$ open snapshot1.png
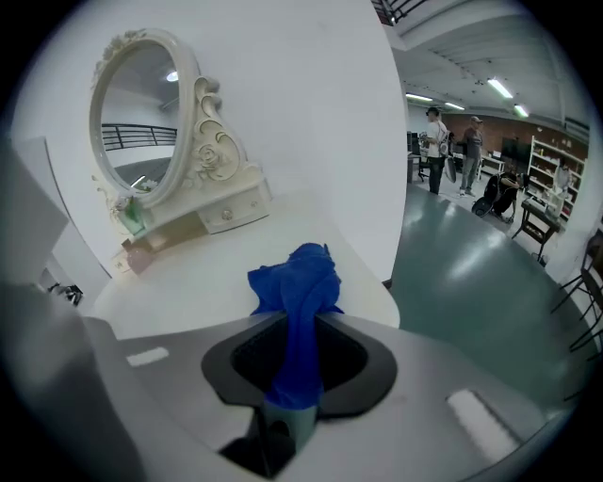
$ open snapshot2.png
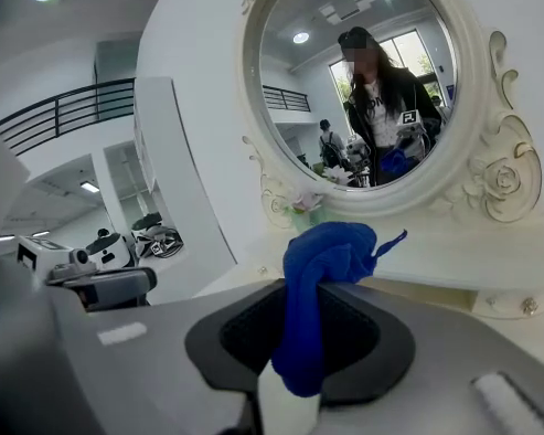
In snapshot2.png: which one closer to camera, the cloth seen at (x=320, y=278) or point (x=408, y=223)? The cloth seen at (x=320, y=278).
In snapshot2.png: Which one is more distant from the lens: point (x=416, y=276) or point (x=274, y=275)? Point (x=274, y=275).
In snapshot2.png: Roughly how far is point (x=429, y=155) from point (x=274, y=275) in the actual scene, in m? 0.452 m.
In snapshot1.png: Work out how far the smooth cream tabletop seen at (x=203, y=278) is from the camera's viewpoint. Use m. 0.218 m.
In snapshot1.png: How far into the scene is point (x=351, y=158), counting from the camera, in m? 0.411 m.
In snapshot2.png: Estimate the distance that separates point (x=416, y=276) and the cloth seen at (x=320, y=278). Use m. 0.204 m.
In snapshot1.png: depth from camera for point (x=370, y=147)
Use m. 0.398 m.
